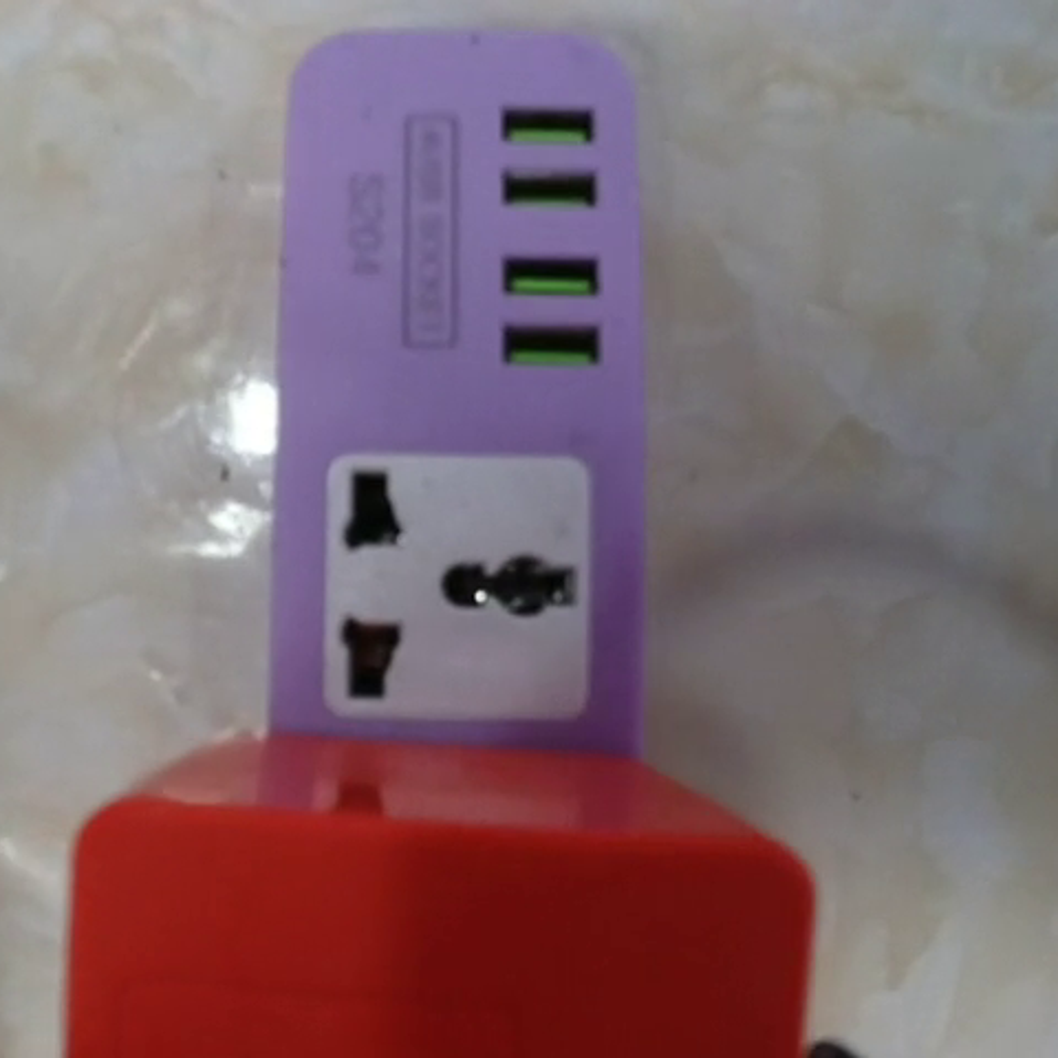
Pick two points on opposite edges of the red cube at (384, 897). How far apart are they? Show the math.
Physical span ≈ 5.6 cm
Endpoints: (71, 897), (814, 897)
Apparent span = 814 - 71 = 743 px
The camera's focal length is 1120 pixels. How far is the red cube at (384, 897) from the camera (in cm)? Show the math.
Depth = focal length · physical span / apparent span = 1120 · 5.6 / 743 = 8.4 cm
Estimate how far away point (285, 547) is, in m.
0.145
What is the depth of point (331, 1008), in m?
0.080
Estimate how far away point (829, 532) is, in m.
0.172
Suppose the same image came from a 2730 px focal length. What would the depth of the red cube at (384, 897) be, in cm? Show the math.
Depth = focal length · physical span / apparent span = 2730 · 5.6 / 743 = 20.6 cm
